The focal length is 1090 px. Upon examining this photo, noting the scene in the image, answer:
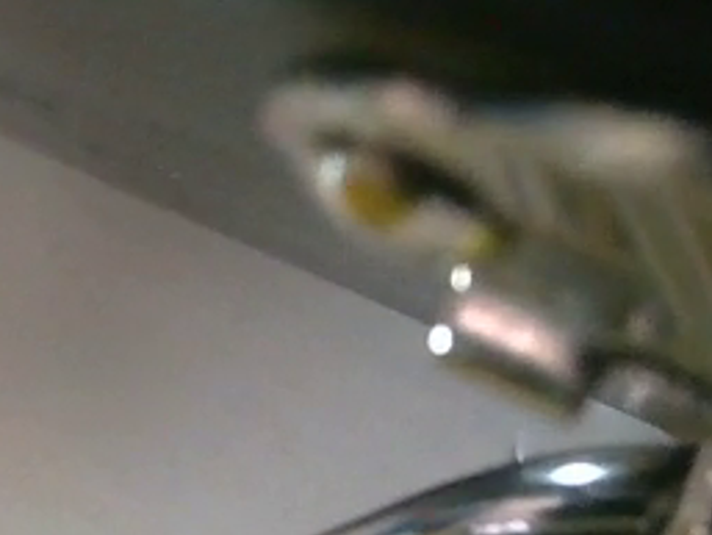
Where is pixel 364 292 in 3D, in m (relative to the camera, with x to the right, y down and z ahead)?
(0.001, 0.002, 0.105)

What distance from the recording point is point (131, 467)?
0.11 meters

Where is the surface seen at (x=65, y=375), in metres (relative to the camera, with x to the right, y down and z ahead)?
(-0.031, 0.011, 0.113)

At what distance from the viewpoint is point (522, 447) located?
0.328 ft

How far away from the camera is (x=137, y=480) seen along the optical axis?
0.355ft

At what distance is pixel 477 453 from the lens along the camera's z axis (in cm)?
10.1

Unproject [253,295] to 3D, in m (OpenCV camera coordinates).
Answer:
(-0.010, 0.003, 0.109)

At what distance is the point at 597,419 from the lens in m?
0.10

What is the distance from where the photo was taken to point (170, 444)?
108 millimetres

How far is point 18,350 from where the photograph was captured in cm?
11.5

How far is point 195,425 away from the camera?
10.8 centimetres

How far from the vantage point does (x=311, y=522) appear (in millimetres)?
103
